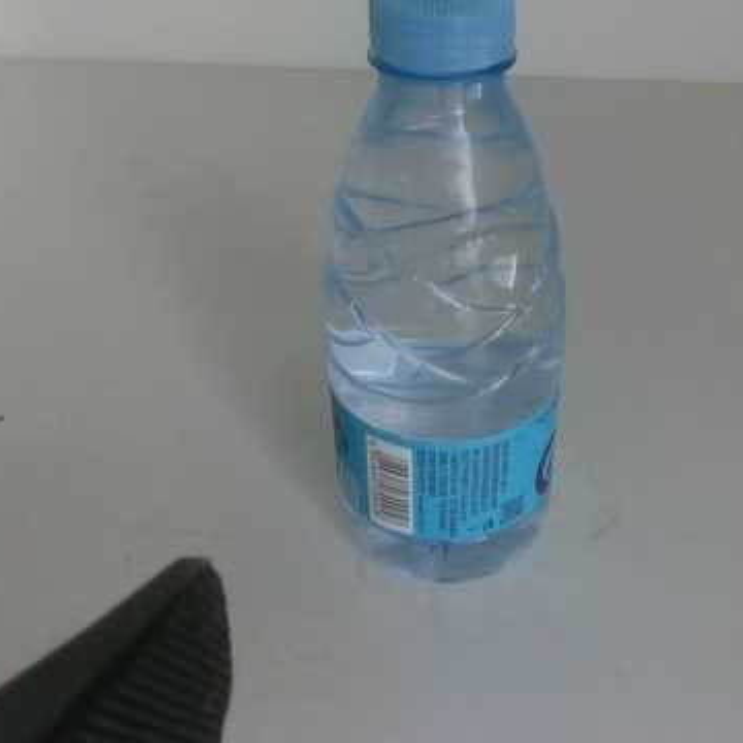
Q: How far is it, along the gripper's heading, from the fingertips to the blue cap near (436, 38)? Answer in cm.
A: 10.5 cm
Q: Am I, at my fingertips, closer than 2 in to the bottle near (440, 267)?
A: no
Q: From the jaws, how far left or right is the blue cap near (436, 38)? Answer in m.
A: left by 0.013 m
